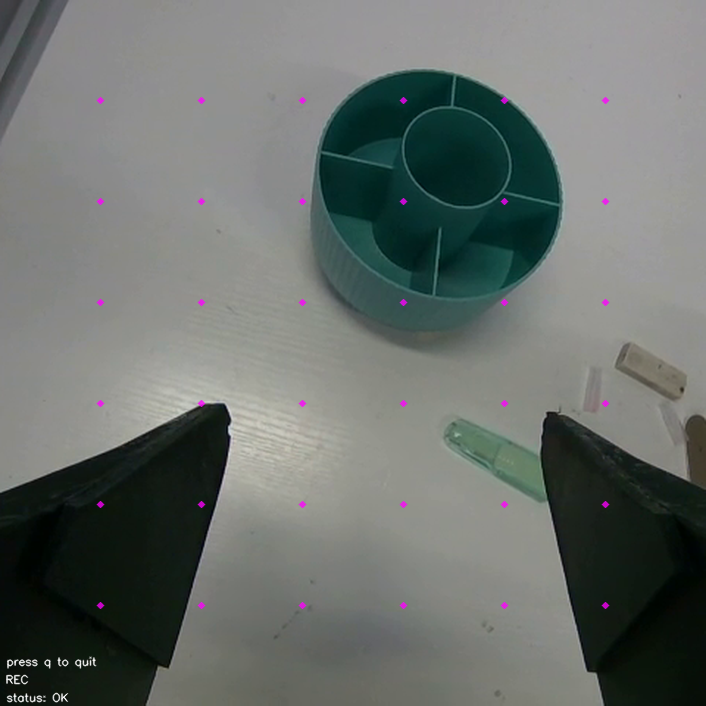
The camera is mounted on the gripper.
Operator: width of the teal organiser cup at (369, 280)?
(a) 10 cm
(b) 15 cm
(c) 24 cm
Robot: b
